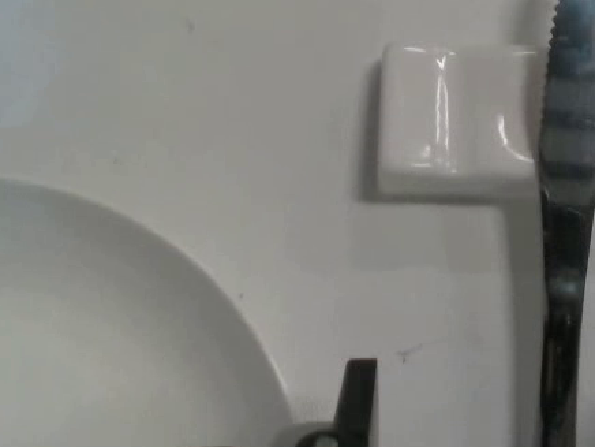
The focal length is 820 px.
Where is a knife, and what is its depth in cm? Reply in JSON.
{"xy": [572, 125], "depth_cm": 23.2}
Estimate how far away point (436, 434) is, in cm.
23.6
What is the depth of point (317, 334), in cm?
23.9
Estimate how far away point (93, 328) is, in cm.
23.0
